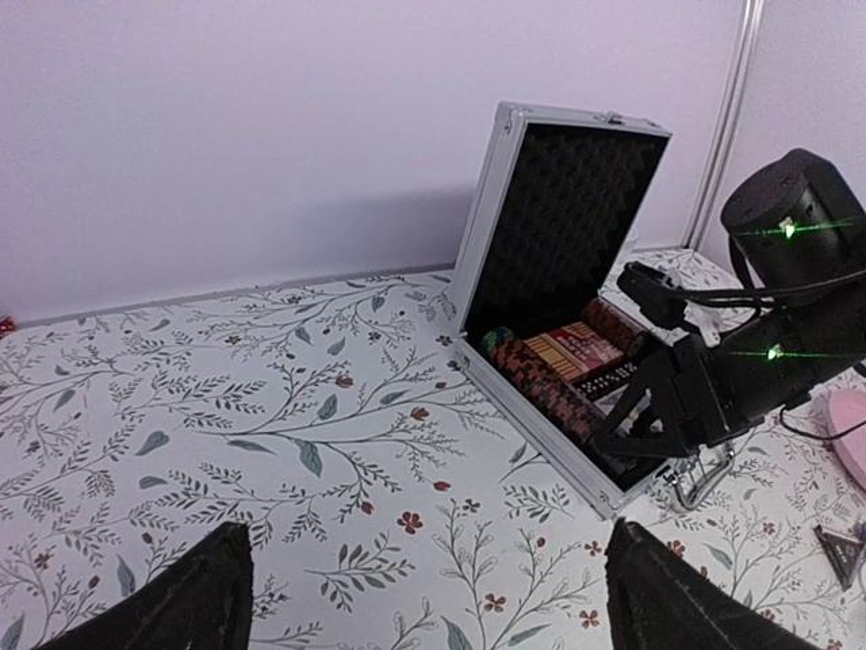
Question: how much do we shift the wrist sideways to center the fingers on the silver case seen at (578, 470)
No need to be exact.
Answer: Just about 110 millimeters to the right.

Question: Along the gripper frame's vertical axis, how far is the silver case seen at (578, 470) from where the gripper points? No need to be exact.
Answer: It's 151 millimeters down in the gripper's frame.

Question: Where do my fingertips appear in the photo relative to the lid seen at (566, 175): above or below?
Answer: The fingertips appear below the lid seen at (566, 175) in the photo.

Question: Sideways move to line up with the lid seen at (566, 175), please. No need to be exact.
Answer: Approximately 113 millimeters to the right.

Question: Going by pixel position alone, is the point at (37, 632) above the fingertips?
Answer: No.

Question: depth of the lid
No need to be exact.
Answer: Somewhere near 360 millimeters.

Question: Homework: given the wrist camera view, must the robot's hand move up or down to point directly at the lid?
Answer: Up, as the camera sees it.

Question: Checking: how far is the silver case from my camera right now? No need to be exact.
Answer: That's 318 millimeters.

